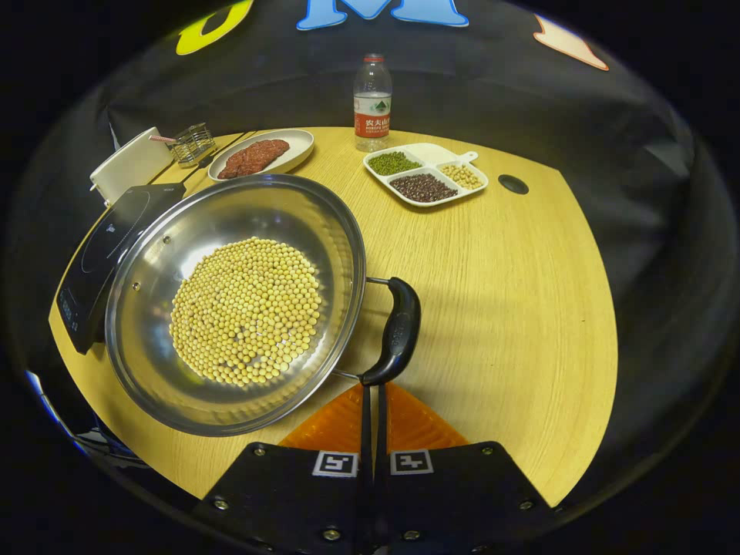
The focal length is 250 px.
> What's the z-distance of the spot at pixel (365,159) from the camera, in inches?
13.6
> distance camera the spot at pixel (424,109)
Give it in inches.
15.2
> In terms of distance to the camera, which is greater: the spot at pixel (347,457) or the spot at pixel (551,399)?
spot at pixel (551,399)
